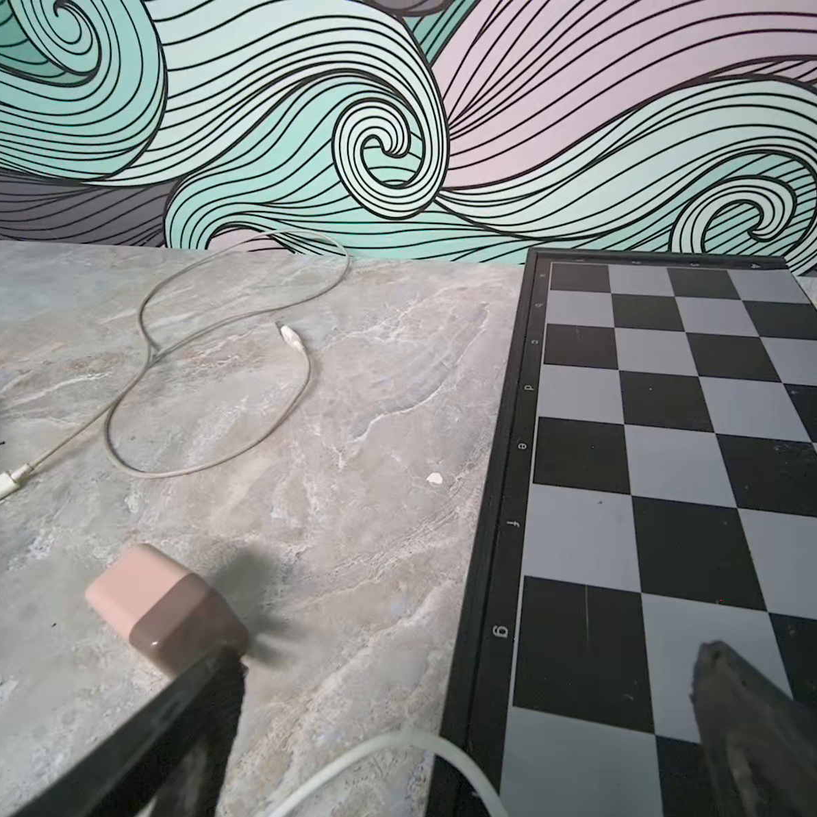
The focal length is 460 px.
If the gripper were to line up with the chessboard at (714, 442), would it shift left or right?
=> right
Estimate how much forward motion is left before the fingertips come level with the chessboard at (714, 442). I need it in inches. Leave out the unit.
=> 4.5
